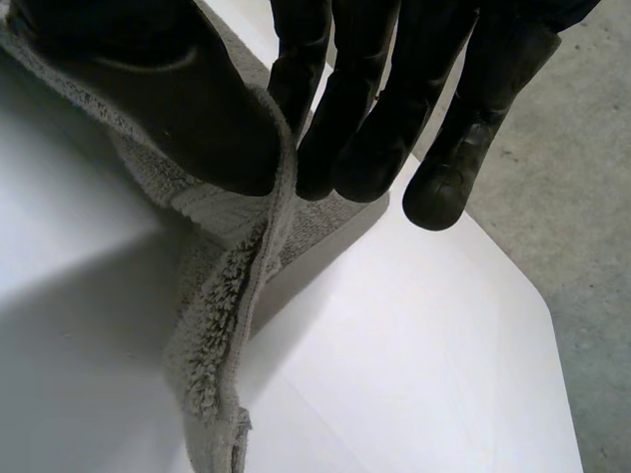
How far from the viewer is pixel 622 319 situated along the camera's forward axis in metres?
0.636

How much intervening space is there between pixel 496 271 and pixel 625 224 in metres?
0.208

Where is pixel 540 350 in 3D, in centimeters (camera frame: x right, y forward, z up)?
(28.9, 50.6, -14.7)

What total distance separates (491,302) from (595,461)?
52.9 centimetres

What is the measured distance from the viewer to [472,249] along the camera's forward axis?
1.874 feet

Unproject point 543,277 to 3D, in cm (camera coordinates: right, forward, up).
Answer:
(38.3, 66.2, -7.0)

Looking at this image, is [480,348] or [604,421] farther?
[604,421]

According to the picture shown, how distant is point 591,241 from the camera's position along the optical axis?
2.015ft

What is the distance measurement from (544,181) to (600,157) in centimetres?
7.7

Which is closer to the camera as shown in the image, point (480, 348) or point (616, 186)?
point (480, 348)

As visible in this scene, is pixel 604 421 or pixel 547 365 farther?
pixel 604 421

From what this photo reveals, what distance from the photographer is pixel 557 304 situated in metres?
0.669

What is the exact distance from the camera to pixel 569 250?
0.632 m

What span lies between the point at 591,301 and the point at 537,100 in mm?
339

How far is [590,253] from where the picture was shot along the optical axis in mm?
621

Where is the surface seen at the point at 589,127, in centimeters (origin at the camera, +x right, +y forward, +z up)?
(39.3, 56.3, 15.7)

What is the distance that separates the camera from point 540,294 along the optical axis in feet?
2.189

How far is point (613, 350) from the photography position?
25.94 inches

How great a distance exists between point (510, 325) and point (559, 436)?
0.126 metres

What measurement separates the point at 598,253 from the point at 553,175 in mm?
145

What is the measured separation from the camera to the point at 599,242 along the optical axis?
2.002 ft
